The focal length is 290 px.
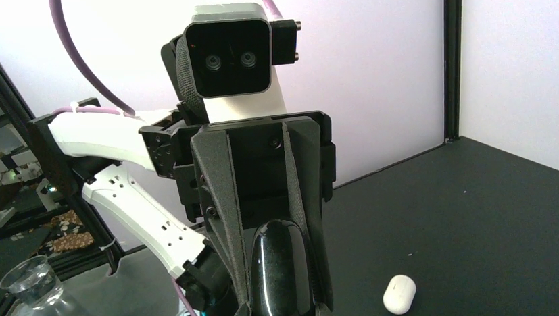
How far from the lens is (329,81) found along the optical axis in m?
0.750

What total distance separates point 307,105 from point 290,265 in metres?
0.681

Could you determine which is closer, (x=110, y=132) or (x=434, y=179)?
(x=110, y=132)

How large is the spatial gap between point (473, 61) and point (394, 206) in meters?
0.450

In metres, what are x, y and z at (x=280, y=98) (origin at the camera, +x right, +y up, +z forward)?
(0.000, 0.038, 0.190)

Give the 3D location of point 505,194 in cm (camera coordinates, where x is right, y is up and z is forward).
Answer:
(47.5, -7.6, 61.2)

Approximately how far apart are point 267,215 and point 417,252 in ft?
1.555

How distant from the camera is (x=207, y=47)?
14.0 centimetres

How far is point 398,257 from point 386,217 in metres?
0.115

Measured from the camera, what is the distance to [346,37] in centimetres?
71.8

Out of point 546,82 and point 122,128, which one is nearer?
point 122,128

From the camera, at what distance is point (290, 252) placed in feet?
0.347

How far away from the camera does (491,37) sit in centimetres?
69.4

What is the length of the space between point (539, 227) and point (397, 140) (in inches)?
16.35

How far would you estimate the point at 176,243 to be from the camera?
0.437m

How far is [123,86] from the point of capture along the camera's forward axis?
617mm

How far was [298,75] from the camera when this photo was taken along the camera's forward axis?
72.1 centimetres

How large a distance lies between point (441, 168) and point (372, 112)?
228 mm

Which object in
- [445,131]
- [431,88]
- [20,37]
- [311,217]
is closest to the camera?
[311,217]

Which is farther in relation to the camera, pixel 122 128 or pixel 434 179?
pixel 434 179

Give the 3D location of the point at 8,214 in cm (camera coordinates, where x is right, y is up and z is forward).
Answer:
(-115.1, -24.0, 122.1)

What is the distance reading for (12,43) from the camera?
0.539m

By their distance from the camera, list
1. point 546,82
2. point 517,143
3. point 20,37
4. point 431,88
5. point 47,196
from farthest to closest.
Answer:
point 47,196 → point 431,88 → point 517,143 → point 546,82 → point 20,37
